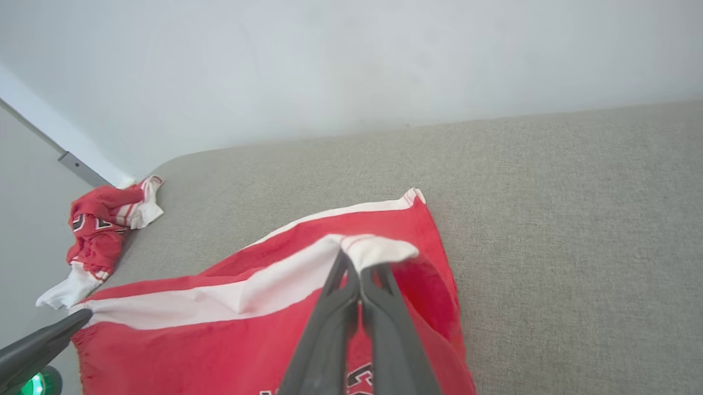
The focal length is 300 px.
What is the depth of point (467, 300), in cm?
23.3
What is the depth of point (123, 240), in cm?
46.3
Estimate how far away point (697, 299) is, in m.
0.185
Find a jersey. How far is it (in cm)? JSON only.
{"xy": [104, 234], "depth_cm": 42.6}
